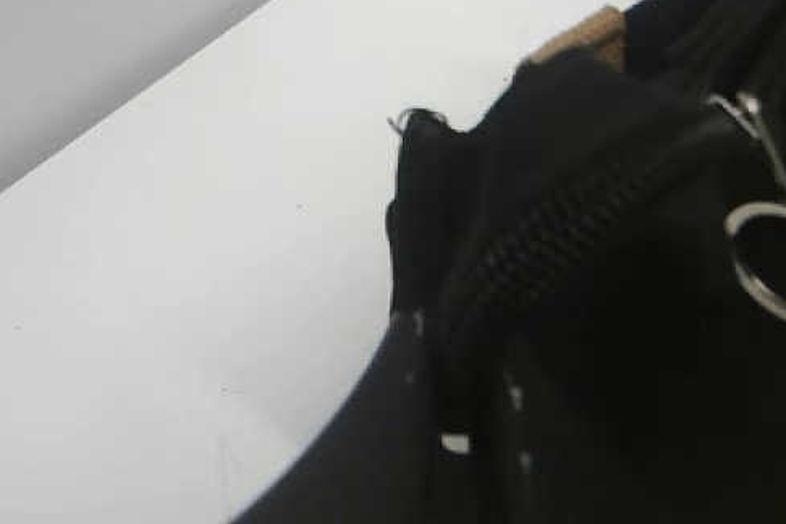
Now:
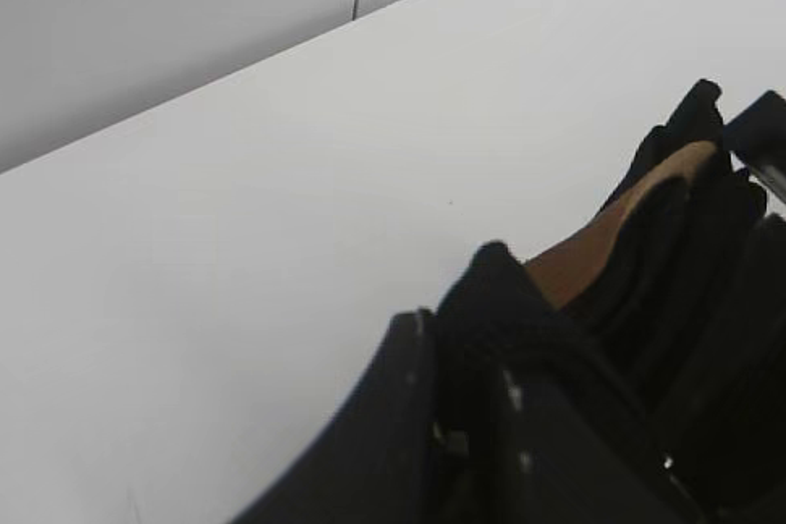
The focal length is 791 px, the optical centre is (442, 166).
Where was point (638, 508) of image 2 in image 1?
on the gripper
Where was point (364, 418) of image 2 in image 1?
on the gripper
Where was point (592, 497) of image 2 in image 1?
on the gripper
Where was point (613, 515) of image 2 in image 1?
on the gripper
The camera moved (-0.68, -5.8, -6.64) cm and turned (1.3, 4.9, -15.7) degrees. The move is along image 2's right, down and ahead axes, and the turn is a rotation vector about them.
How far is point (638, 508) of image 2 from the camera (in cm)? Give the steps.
Match in image 1: it moves with the camera, so can't triangulate
Depth by eye ~ 7.0 cm
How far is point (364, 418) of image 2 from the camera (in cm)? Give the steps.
Match in image 1: it moves with the camera, so can't triangulate
Depth by eye ~ 8.8 cm
